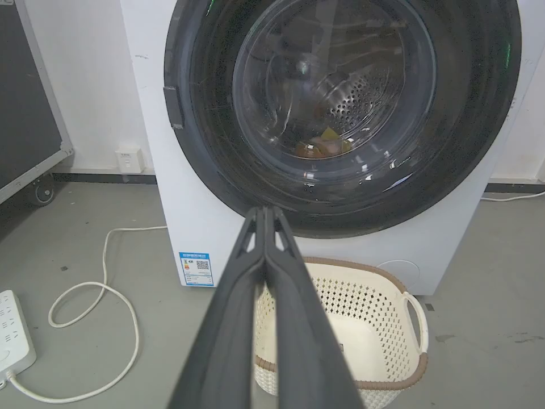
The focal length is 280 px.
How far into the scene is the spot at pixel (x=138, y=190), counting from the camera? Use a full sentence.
The distance from the camera to the spot at pixel (x=138, y=190) is 114.6 centimetres.
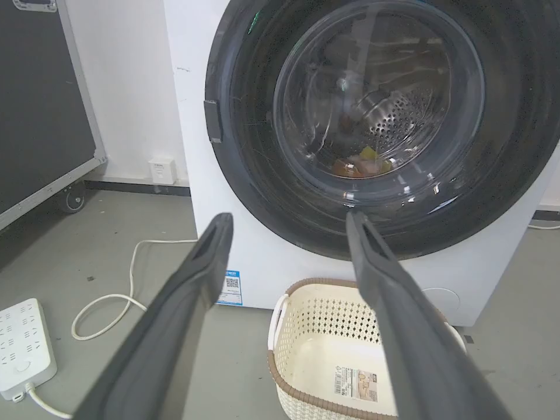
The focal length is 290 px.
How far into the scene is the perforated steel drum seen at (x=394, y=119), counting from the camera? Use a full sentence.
The distance from the camera to the perforated steel drum seen at (x=394, y=119) is 45.3 centimetres.
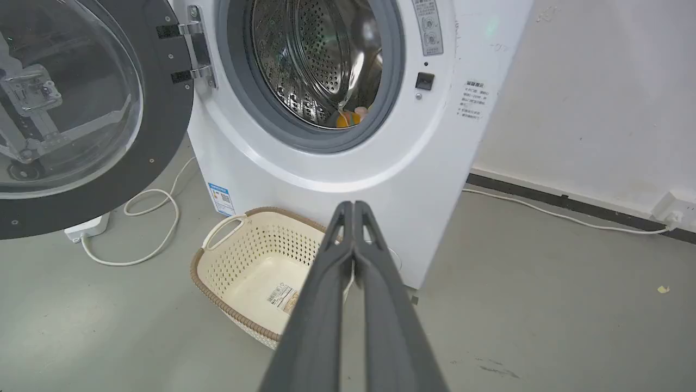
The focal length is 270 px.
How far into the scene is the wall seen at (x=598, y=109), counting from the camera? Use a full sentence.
The distance from the camera to the wall seen at (x=598, y=109) is 72.0 centimetres.
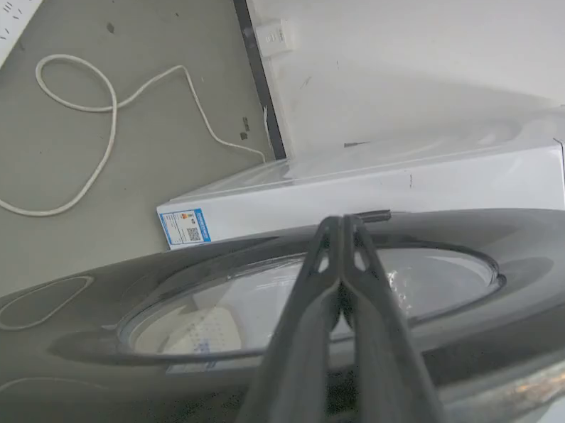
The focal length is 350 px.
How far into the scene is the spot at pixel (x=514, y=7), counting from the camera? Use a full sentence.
The distance from the camera to the spot at pixel (x=514, y=7) is 79.1 centimetres.
